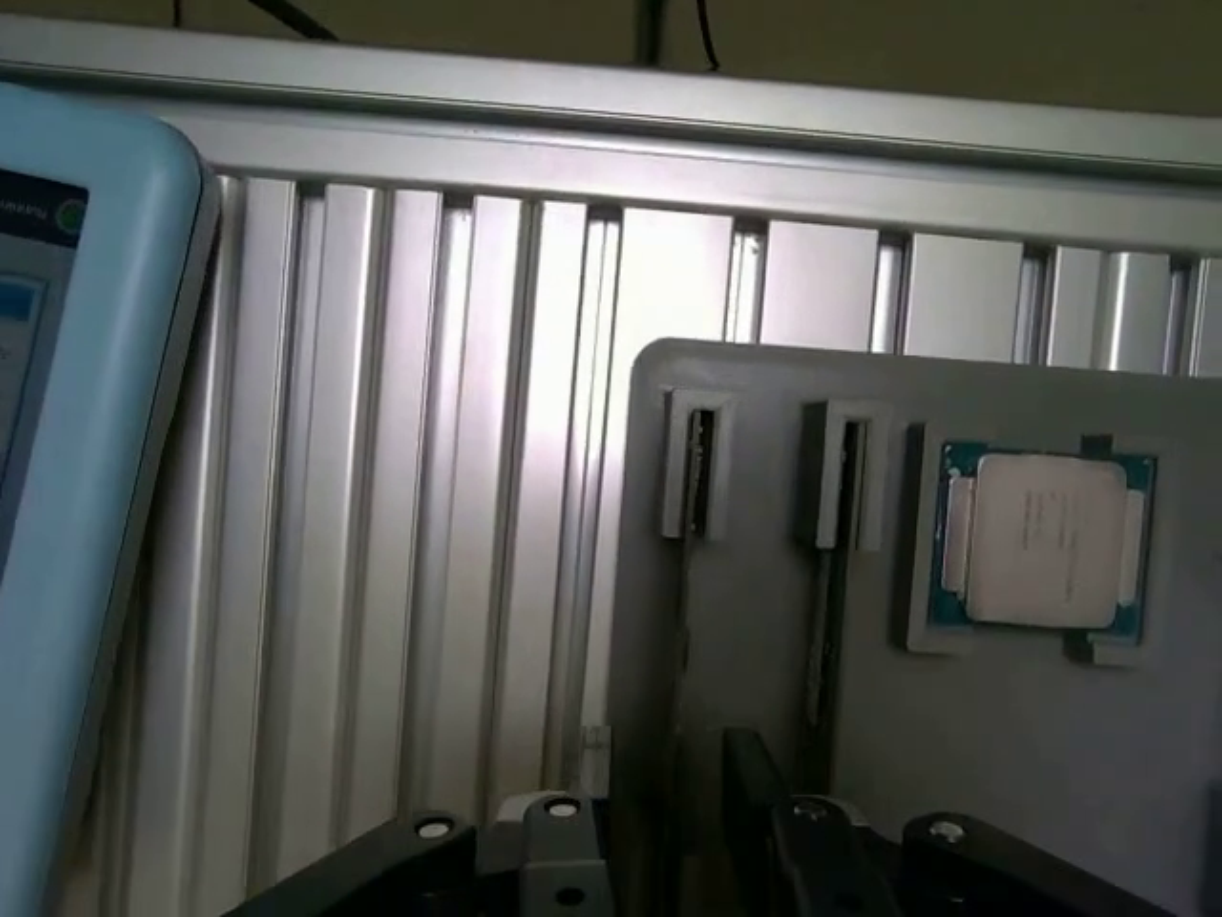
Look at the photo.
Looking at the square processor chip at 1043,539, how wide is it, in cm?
5.0 cm.

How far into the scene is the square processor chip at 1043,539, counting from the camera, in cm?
18.2 cm.

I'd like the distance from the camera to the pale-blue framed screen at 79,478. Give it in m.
0.168 m.

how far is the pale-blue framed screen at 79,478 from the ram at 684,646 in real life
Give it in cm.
14.7 cm.

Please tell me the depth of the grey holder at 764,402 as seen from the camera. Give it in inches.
7.7 in.

